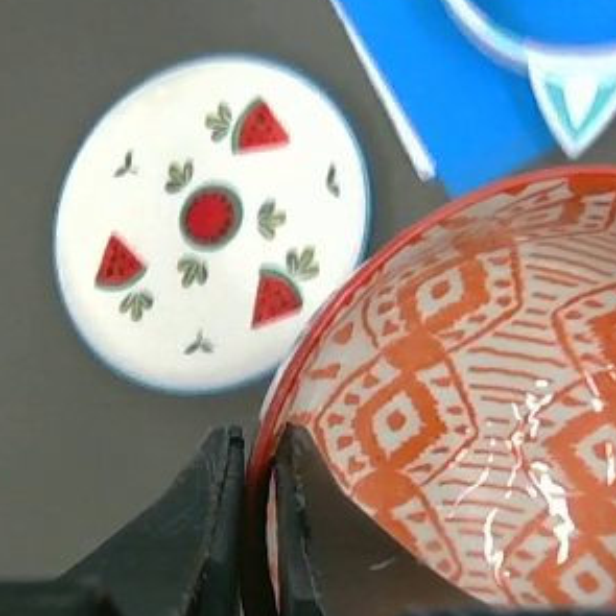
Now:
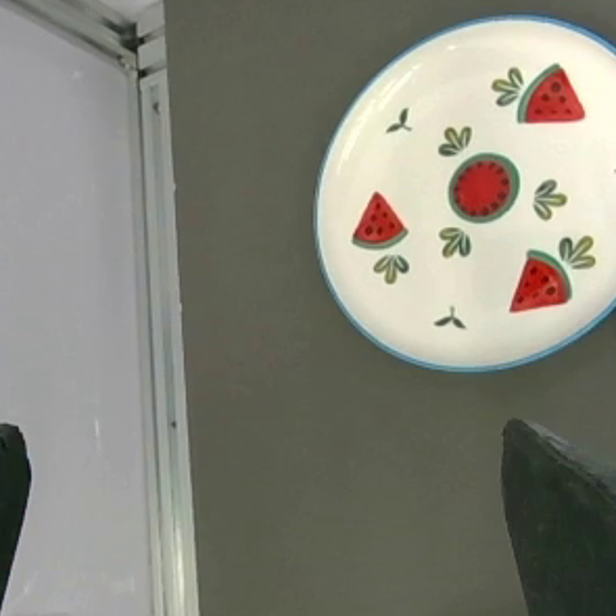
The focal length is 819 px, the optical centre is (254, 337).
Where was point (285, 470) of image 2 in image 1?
[60, 527]
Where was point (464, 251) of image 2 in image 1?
[202, 279]
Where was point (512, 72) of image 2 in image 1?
[221, 108]
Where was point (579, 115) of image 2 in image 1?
[284, 141]
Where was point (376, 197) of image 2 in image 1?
[113, 239]
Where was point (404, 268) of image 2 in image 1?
[147, 303]
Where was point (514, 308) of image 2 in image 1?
[255, 324]
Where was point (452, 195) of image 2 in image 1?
[183, 227]
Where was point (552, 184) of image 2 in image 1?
[271, 205]
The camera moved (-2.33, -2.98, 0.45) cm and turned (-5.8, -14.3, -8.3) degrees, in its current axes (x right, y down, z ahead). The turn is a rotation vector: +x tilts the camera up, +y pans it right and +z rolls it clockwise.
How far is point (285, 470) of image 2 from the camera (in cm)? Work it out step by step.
Same point in image 1: (60, 527)
Lens distortion: small
With the camera's turn undone = (60, 527) rotated by (5.8, 14.3, 8.3) degrees = (251, 423)
Parallax in y = 423 - 470 = -47 px
Pixels from centre = 423 - 337 = 86 px
Depth = (focal length * move down - pixels from centre * move ahead) / parallax = (819 * (-2.98) - 86 * 0.45) / (-47) = (-2440.62 - 38.7) / (-47) = -2479.32 / (-47) = 52.8 cm
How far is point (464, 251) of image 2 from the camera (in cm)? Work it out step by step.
Same point in image 1: (202, 279)
Lens distortion: small
With the camera's turn undone = (202, 279) rotated by (5.8, 14.3, 8.3) degrees = (424, 201)
Parallax in y = 201 - 251 = -50 px
Pixels from centre = 201 - 337 = -136 px
Depth = (focal length * move down - pixels from centre * move ahead) / parallax = (819 * (-2.98) - (-136) * 0.45) / (-50) = (-2440.62 - (-61.2)) / (-50) = -2379.42 / (-50) = 47.6 cm
